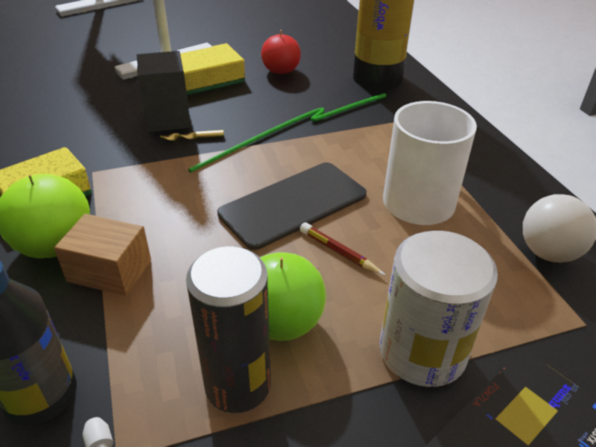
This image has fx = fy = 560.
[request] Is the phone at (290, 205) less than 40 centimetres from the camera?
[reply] no
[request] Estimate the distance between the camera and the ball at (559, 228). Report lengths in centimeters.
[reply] Roughly 52.3 centimetres from the viewpoint.
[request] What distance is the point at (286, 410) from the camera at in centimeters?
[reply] About 43.8 centimetres.
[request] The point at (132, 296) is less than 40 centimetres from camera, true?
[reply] no
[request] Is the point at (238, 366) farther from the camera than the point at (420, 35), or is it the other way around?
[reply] The point at (420, 35) is farther.
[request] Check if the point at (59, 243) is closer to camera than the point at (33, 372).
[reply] no
